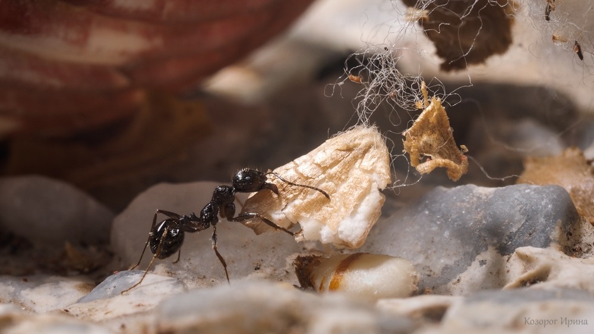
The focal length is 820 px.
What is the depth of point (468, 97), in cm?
5.8
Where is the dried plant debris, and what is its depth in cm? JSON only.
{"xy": [335, 176], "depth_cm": 4.2}
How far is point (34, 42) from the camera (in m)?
0.046
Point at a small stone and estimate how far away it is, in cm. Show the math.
Pixel: (474, 231)
Edge pixels: (362, 251), (575, 211)
Span in pixels = √((575 − 362)² + (251 − 211)²) = 217 px
Physical span ≈ 1.1 cm
Distance from the camera = focal length × physical span / span in pixels = 820 × 1.1 / 217 = 4.2 cm
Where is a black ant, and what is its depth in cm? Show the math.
Pixel: (209, 216)
Edge pixels: (130, 268), (318, 188)
Span in pixels = √((318 − 130)² + (268 − 188)²) = 204 px
Physical span ≈ 1.1 cm
Distance from the camera = focal length × physical span / span in pixels = 820 × 1.1 / 204 = 4.4 cm
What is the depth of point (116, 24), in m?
0.048
